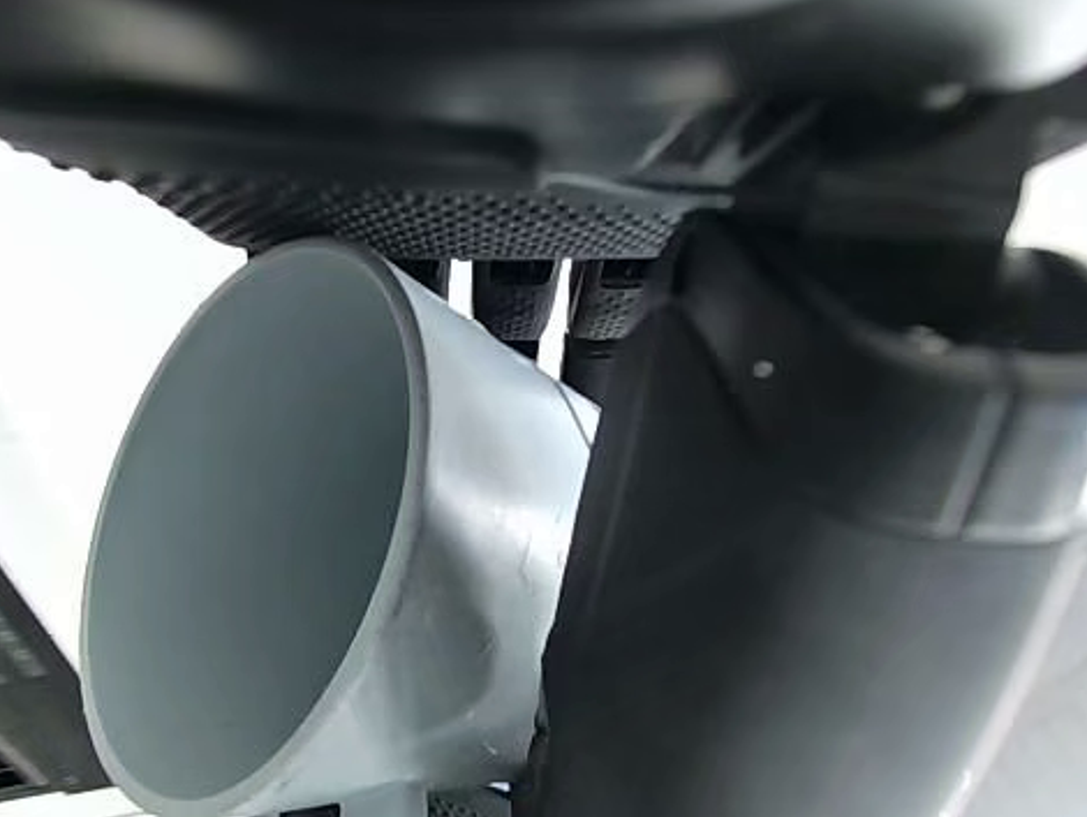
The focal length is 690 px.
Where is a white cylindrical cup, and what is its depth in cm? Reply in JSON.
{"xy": [382, 614], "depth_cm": 7.2}
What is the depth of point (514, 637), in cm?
8.6
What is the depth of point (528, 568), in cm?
8.7
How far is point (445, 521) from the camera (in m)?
0.074
